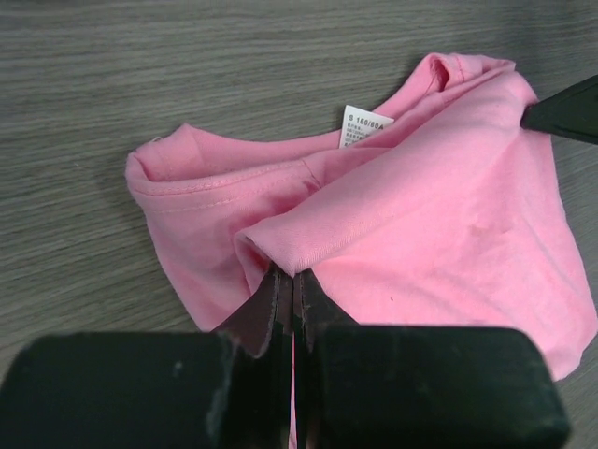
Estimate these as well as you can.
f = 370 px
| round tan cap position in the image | no round tan cap in view |
